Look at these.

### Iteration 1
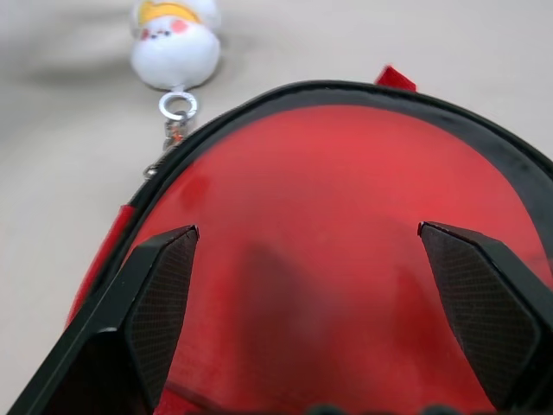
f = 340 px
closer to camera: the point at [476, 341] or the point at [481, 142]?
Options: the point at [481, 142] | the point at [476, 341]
the point at [476, 341]


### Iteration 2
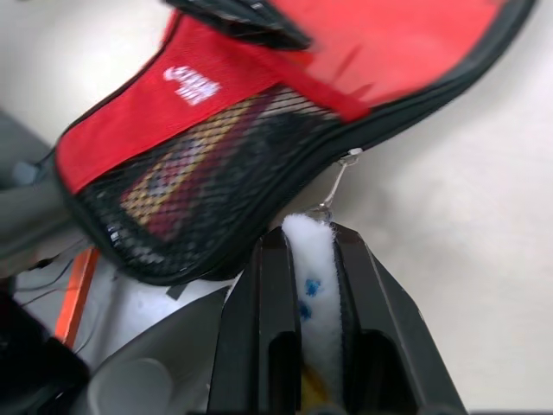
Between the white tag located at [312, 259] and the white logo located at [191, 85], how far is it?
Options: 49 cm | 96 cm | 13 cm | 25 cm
13 cm

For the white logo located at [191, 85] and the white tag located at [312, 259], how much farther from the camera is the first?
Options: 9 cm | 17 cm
9 cm

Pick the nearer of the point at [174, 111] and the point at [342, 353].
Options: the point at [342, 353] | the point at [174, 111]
the point at [342, 353]

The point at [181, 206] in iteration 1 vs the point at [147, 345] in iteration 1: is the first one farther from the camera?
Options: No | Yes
Yes

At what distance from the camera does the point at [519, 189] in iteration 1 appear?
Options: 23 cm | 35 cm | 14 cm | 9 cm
14 cm

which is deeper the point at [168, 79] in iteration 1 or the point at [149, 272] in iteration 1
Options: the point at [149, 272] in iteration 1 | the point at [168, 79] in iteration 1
the point at [168, 79] in iteration 1

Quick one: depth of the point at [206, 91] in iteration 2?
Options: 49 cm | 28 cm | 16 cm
16 cm

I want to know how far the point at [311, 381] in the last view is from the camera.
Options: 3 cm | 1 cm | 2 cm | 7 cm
7 cm

